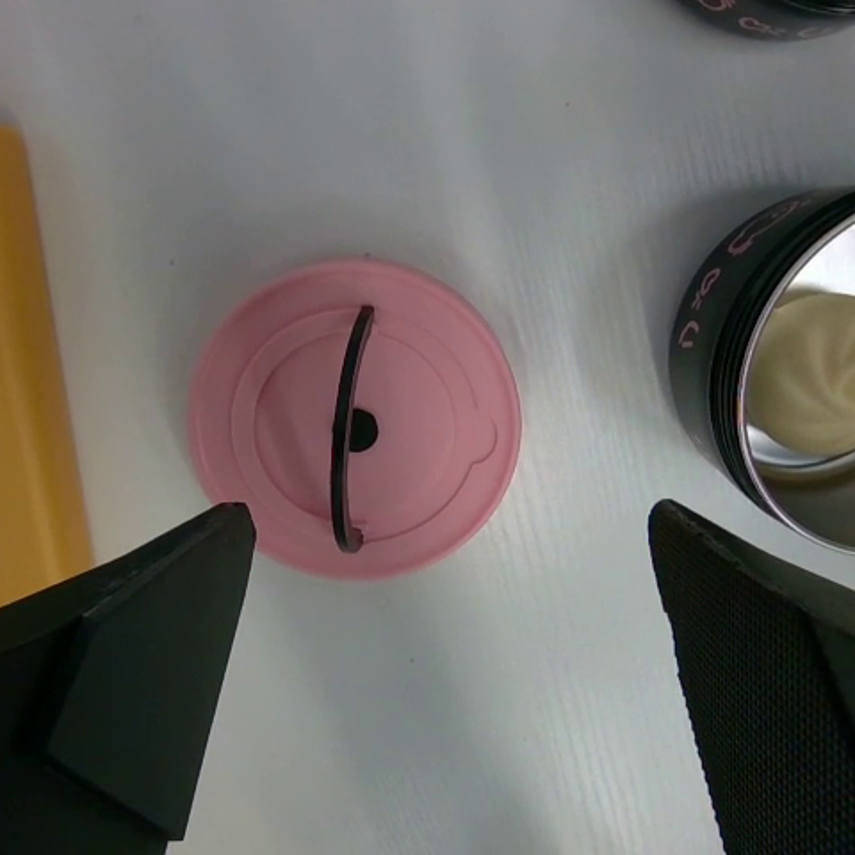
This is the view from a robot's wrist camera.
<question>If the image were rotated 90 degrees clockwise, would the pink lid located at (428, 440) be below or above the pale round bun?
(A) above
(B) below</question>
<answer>(A) above</answer>
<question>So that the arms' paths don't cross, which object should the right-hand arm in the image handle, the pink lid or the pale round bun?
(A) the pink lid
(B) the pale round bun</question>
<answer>(B) the pale round bun</answer>
